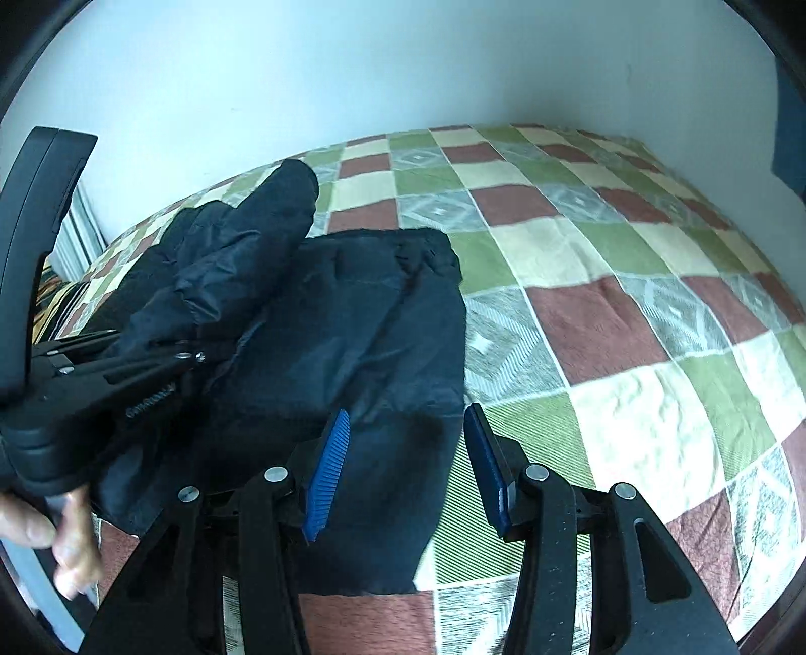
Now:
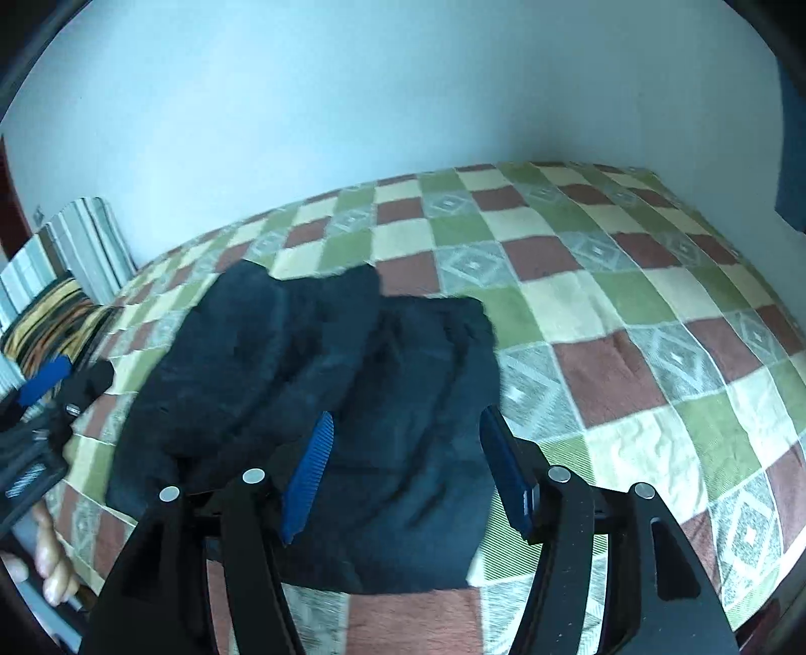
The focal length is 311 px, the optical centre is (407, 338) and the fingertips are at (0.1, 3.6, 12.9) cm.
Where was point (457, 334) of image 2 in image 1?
[412, 264]
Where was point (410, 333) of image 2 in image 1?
[352, 263]
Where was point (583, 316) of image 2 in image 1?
[564, 261]
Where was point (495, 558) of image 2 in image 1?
[452, 553]
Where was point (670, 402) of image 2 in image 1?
[673, 358]
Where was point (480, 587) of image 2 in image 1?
[431, 593]
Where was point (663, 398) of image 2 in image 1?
[664, 353]
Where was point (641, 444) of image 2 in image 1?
[641, 405]
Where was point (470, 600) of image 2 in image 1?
[418, 609]
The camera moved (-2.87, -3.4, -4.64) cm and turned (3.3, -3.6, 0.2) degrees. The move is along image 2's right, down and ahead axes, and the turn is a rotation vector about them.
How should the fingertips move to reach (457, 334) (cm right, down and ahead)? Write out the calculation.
Match in image 1: (412, 264)
Lens distortion: small
Corrected for the turn = (412, 264) rotated by (-3.3, 3.6, -0.2) degrees = (431, 282)
Parallax in y = 282 - 334 = -52 px
Pixels from centre = 282 - 338 = -56 px
Depth = (focal length * move down - pixels from centre * move ahead) / parallax = (311 * (-3.4) - (-56) * (-4.64)) / (-52) = (-1057.4 - 259.84) / (-52) = -1317.24 / (-52) = 25.3 cm
Right of the camera = (x - centre x) * depth / focal length = (457 - 407) * 25.3 / 311 = 4.1 cm
Down from the camera = (y - centre y) * depth / focal length = (334 - 338) * 25.3 / 311 = -0.3 cm
Offset = (right, down, depth) - fingertips = (4.1, -0.3, 25.3) - (0.1, 3.6, 12.9) = (4.0, -3.9, 12.4) cm
Would closing now pinch that exact spot? no
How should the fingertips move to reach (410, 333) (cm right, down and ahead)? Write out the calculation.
Match in image 1: (352, 263)
Lens distortion: small
Corrected for the turn = (352, 263) rotated by (-3.3, 3.6, -0.2) degrees = (372, 282)
Parallax in y = 282 - 333 = -51 px
Pixels from centre = 282 - 338 = -56 px
Depth = (focal length * move down - pixels from centre * move ahead) / parallax = (311 * (-3.4) - (-56) * (-4.64)) / (-51) = (-1057.4 - 259.84) / (-51) = -1317.24 / (-51) = 25.8 cm
Right of the camera = (x - centre x) * depth / focal length = (410 - 407) * 25.8 / 311 = 0.2 cm
Down from the camera = (y - centre y) * depth / focal length = (333 - 338) * 25.8 / 311 = -0.4 cm
Offset = (right, down, depth) - fingertips = (0.2, -0.4, 25.8) - (0.1, 3.6, 12.9) = (0.1, -4.0, 12.9) cm
Would closing now pinch that exact spot? no
